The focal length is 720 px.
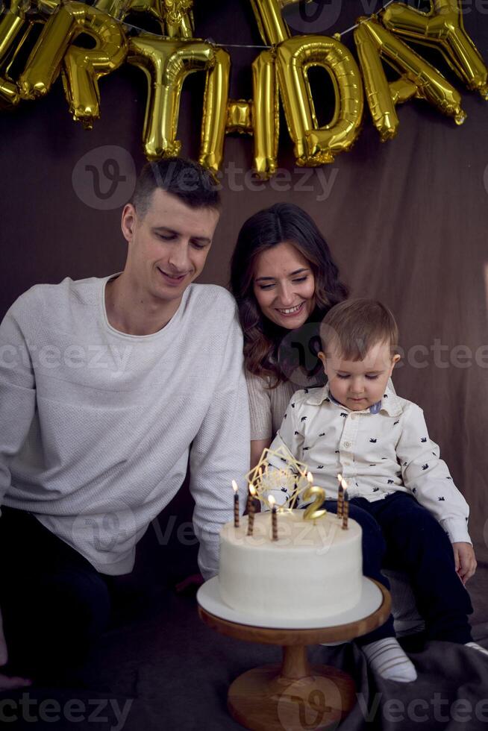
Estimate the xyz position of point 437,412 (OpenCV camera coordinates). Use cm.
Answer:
(71, 17, 264)

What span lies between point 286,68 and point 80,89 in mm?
657

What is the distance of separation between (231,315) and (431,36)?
4.25 feet

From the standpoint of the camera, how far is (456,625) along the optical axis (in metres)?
1.59

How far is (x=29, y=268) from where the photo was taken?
92.8 inches

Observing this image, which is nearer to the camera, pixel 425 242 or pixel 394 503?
pixel 394 503

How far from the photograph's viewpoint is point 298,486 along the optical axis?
5.13ft

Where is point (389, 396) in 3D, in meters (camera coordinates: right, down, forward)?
(0.38, 0.08, 1.87)

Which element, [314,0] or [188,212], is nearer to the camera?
[188,212]

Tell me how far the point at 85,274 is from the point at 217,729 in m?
1.51

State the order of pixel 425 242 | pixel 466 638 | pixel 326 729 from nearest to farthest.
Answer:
pixel 326 729 → pixel 466 638 → pixel 425 242

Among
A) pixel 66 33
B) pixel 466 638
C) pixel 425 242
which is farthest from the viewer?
pixel 425 242

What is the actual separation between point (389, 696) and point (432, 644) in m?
0.19

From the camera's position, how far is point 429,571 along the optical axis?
1.63 metres

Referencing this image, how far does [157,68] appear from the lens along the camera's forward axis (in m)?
2.24

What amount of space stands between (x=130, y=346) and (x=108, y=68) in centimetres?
98

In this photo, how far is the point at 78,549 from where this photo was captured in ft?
5.72

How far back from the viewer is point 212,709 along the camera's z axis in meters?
1.45

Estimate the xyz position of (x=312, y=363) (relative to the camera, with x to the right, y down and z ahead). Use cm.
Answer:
(19, -1, 200)

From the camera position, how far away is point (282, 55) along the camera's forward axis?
2.32 m

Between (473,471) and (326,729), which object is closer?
(326,729)

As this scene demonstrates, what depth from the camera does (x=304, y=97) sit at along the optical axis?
2.33m

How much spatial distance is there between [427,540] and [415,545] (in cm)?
3
